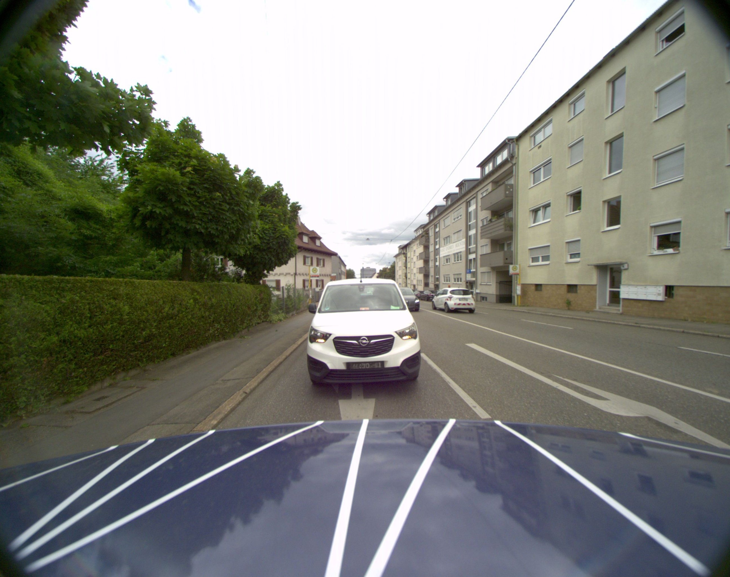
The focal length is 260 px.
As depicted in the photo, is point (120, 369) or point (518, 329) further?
point (518, 329)

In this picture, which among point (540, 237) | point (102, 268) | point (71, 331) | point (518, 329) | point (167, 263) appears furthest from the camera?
point (540, 237)

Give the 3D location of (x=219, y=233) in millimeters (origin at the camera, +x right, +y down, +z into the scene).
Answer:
(-3295, -1301, 5762)

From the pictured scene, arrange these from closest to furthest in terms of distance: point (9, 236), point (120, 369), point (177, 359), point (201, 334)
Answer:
1. point (120, 369)
2. point (177, 359)
3. point (201, 334)
4. point (9, 236)

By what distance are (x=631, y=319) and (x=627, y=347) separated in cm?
718

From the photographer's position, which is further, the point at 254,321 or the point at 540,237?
the point at 540,237

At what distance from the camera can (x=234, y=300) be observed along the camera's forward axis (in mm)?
7551

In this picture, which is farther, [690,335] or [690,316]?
[690,316]

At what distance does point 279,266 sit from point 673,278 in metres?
16.2

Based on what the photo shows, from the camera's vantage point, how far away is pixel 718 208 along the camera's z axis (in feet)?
30.1

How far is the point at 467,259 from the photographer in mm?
30479

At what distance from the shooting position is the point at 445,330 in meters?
9.44

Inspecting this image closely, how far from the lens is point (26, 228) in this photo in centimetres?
671

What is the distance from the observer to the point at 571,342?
7.44 metres

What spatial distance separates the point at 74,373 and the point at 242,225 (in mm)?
4071

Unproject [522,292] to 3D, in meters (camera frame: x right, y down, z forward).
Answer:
(12.34, 0.05, 20.27)

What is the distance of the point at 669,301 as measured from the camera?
1070cm

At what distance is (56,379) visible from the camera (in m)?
3.16

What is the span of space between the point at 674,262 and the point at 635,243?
71.4 inches

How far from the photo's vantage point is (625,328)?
10.2 meters

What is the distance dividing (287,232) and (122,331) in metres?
6.69

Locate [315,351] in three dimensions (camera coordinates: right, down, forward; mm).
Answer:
(-779, 903, 3874)

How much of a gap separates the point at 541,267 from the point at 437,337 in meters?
14.4
